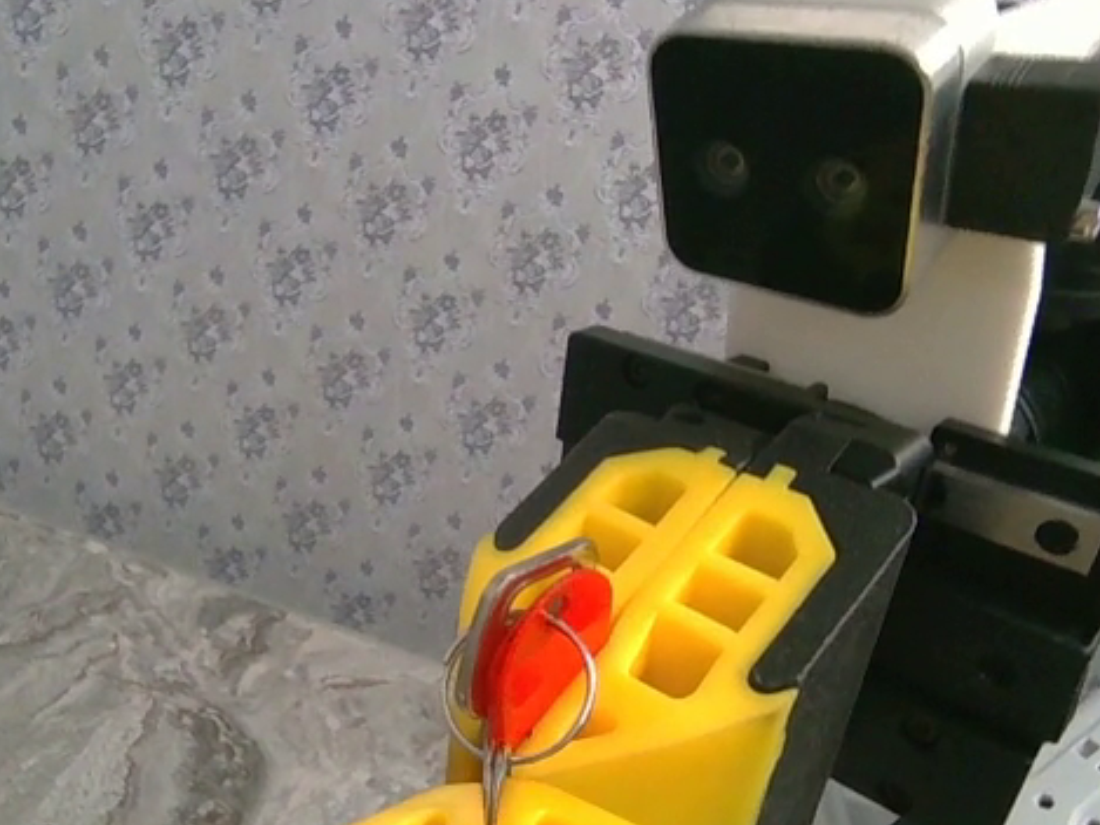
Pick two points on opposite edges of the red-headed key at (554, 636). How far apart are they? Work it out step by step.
True size ≈ 2.4 cm
Edges: (485, 720), (605, 576)
Size in the image = √((605 − 485)² + (720 − 576)²) = 187 px
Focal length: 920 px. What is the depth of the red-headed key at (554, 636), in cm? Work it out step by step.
Distance = focal length × true size ÷ size in the image = 920 × 2.4 ÷ 187 = 11.8 cm
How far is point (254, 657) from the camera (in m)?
0.631
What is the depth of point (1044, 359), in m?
0.219
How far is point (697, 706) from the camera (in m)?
0.114
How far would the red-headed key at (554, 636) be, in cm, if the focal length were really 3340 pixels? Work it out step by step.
Distance = focal length × true size ÷ size in the image = 3340 × 2.4 ÷ 187 = 42.9 cm
